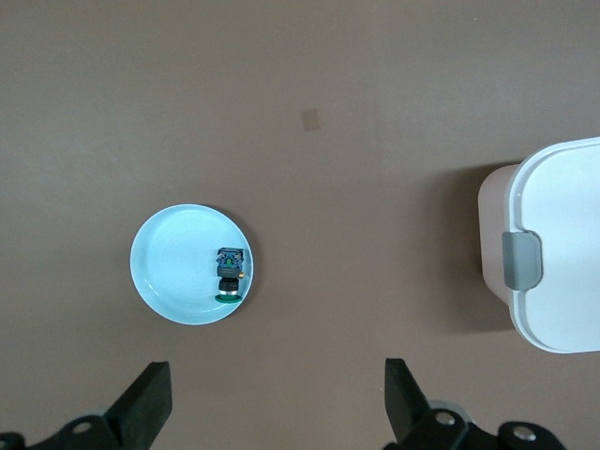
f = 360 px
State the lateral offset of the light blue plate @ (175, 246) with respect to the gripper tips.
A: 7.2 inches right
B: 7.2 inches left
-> B
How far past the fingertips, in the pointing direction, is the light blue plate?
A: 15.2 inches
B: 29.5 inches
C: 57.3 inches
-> A
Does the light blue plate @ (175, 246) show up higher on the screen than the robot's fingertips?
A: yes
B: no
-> A
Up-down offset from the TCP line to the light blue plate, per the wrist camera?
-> 0.1 inches up
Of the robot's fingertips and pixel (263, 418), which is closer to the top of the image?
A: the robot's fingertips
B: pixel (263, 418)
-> A
